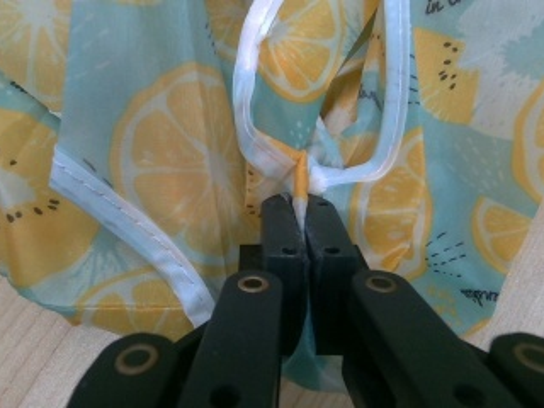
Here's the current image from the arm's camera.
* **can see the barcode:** no
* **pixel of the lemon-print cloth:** (175,145)
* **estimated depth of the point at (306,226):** 9.2 cm
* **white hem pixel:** (243,94)
